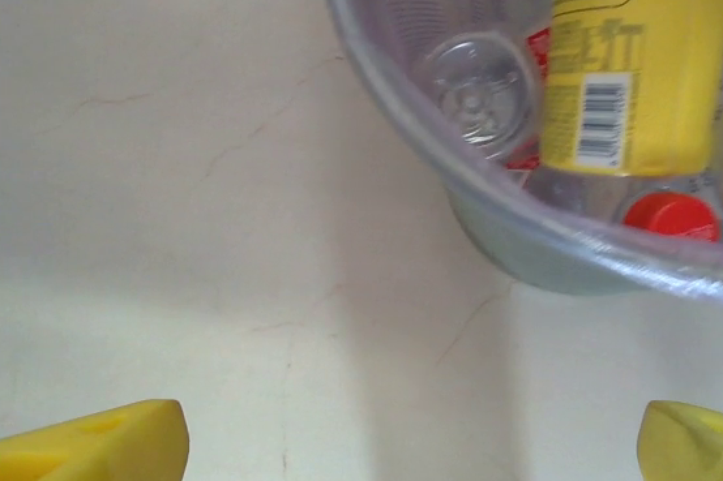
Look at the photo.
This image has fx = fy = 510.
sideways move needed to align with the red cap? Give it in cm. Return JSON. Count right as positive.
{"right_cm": 9.3}

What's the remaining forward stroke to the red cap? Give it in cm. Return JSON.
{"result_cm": 10.1}

